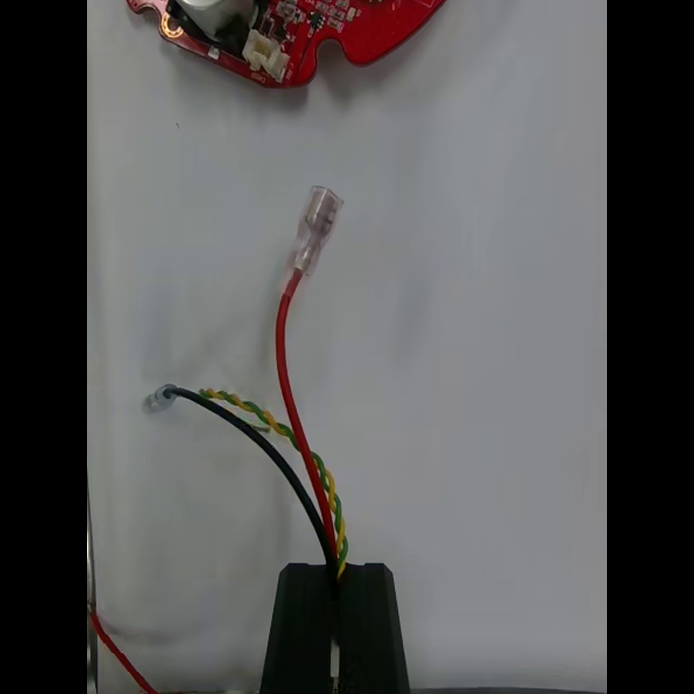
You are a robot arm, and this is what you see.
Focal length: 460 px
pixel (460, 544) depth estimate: 15 cm
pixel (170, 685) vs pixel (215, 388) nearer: Pixel (215, 388)
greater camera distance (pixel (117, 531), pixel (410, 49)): Pixel (117, 531)
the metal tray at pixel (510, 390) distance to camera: 14 cm
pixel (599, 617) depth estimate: 16 cm
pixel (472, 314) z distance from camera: 13 cm
